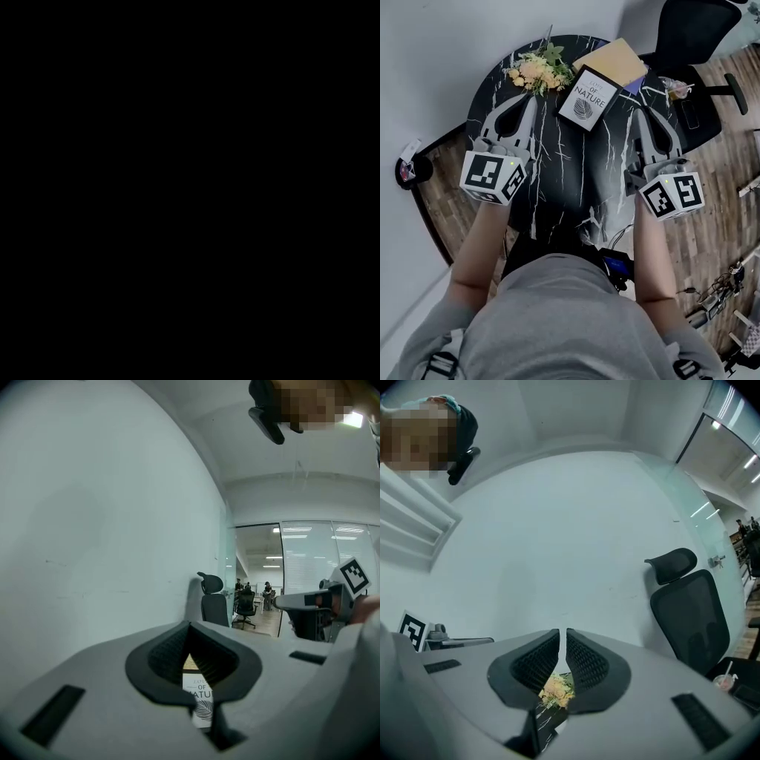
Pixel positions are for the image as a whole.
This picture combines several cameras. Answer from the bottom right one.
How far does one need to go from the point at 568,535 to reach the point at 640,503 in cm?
64.1

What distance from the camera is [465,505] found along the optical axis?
799mm

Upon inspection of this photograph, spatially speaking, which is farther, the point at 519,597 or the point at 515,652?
the point at 519,597

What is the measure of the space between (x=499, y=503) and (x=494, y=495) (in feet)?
0.56

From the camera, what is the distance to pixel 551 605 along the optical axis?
57.7 centimetres

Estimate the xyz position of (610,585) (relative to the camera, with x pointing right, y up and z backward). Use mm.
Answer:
(221, -82, -596)

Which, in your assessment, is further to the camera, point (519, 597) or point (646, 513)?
point (646, 513)

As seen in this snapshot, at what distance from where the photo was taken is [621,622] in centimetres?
54.8

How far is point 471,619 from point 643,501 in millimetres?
1523

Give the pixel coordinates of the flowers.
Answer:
[557, 689]

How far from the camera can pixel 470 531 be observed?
71.0 cm

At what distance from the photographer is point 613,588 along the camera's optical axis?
593mm

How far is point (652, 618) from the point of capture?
1.790ft

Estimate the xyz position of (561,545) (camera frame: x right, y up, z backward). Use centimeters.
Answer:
(-4.5, 14.8, -65.6)

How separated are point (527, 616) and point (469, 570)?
55.4cm

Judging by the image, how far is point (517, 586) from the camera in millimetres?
603

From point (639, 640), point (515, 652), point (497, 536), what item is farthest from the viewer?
point (497, 536)

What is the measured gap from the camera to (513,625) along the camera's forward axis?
21.72 inches
